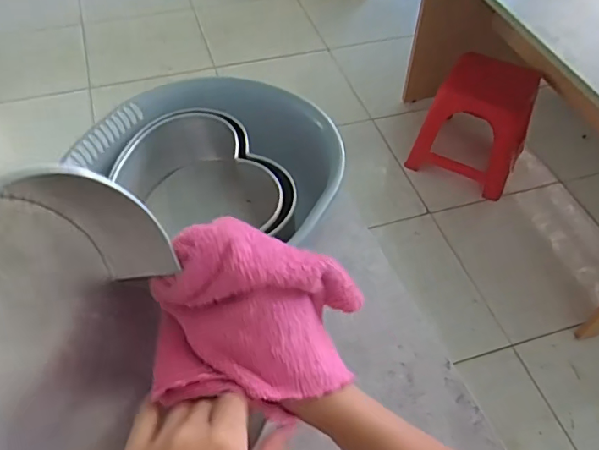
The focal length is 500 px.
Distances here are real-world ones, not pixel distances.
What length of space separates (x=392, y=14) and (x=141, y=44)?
0.922m

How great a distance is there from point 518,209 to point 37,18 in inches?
72.15

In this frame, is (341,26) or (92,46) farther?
(341,26)

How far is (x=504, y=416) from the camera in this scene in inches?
37.26

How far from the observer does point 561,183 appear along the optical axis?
4.761 feet

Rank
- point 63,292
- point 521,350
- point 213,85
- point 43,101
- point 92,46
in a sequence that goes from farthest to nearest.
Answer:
1. point 92,46
2. point 43,101
3. point 521,350
4. point 213,85
5. point 63,292

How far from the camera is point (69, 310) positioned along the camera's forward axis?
1.041 feet

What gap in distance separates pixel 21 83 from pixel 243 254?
1.651 meters

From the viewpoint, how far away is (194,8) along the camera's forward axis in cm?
196.3

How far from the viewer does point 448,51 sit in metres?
1.391

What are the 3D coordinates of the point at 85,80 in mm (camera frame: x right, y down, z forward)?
(-682, -455, 1662)

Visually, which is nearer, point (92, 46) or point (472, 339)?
point (472, 339)

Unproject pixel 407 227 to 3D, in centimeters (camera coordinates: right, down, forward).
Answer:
(28.7, 1.1, 131.3)

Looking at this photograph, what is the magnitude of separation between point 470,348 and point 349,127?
0.770m

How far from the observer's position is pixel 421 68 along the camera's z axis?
1.493 meters

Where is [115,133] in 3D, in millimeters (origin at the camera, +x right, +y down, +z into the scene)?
(-217, -106, 607)

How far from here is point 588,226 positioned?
4.599 ft

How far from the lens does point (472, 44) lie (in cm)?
133.8

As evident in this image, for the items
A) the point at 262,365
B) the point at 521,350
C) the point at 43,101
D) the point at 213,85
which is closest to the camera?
the point at 262,365

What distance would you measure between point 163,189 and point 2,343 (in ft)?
1.183

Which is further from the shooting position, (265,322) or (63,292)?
(63,292)

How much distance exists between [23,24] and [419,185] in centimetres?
148.1

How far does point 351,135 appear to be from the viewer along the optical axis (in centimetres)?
158.9
